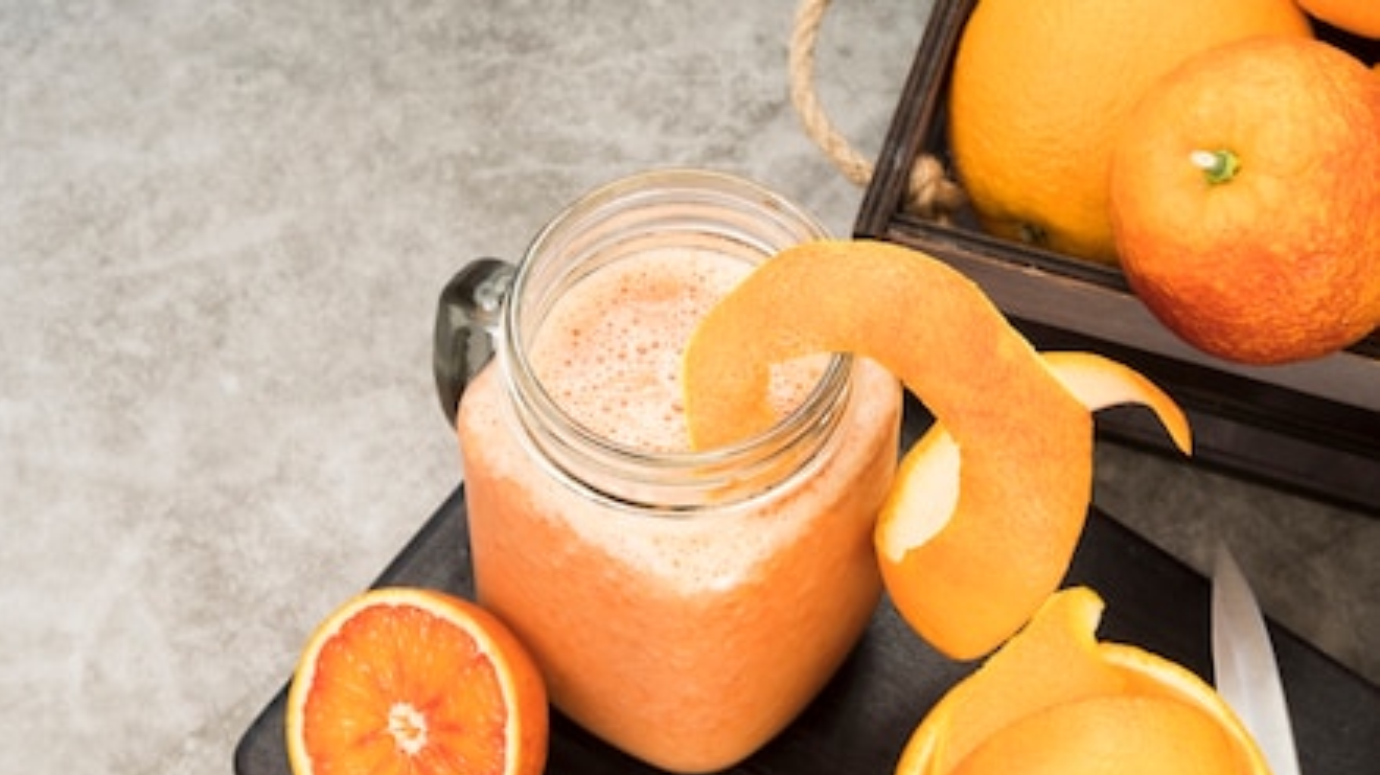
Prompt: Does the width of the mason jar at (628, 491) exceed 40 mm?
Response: yes

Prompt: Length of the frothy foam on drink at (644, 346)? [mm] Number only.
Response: 62

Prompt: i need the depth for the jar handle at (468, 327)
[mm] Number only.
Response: 697

